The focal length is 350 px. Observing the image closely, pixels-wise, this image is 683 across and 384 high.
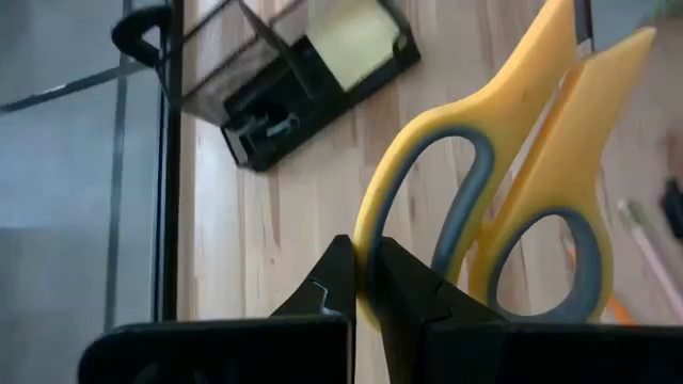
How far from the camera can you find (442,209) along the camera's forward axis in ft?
0.989

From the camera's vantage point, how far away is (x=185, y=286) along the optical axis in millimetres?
398

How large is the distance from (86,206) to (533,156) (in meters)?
2.275

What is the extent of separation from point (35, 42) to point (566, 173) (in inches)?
127.62

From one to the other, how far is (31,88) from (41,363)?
1.709m

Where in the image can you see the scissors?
(502,182)

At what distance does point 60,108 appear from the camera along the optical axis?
2084 mm

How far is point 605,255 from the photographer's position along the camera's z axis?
95 millimetres

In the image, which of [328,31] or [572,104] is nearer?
[572,104]

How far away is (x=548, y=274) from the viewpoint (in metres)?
0.264

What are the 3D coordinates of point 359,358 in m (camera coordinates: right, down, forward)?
(0.014, 0.148, 0.311)

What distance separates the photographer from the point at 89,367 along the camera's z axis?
3.5 cm

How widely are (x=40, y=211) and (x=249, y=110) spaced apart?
93.33 inches

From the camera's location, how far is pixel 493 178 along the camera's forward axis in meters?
0.091

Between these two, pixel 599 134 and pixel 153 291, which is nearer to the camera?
pixel 599 134

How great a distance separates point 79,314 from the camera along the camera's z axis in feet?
5.737

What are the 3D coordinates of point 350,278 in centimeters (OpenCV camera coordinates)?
(0.1, 1.8, 7.5)

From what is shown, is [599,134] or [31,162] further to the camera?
[31,162]
